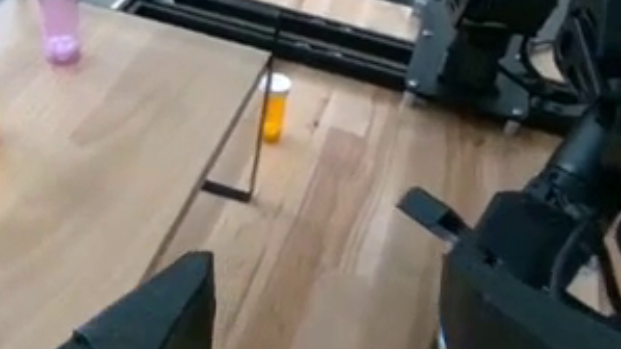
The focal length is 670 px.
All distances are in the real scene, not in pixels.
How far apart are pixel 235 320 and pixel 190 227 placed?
96 mm

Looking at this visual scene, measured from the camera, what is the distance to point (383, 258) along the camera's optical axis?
54.9 cm

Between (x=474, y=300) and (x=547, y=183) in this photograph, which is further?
(x=547, y=183)

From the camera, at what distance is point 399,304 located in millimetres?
518

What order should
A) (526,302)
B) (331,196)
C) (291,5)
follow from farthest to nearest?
(291,5), (331,196), (526,302)

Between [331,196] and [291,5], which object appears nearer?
[331,196]

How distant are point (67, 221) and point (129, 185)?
0.131 ft

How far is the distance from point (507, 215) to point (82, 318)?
0.761 feet

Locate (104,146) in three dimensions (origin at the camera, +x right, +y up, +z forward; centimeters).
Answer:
(-11.8, 1.6, 38.1)

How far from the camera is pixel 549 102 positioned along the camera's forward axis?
2.303 feet

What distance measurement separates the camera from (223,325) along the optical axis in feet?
1.573

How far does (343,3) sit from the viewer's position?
832mm

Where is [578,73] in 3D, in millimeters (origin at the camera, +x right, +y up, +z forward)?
(157, 59, 402)

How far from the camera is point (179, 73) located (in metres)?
0.442

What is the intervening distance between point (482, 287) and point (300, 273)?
43.8 centimetres

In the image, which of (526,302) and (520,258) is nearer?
(526,302)

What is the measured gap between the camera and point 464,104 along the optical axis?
0.696 m

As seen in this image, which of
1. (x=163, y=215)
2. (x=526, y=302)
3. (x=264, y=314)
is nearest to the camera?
(x=526, y=302)

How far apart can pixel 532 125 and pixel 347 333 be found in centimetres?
33.6

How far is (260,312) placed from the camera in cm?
49.2

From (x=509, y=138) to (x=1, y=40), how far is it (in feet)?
1.587

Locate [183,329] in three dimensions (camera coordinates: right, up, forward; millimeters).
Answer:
(-15, -18, 80)

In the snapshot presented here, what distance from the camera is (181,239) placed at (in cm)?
53.0
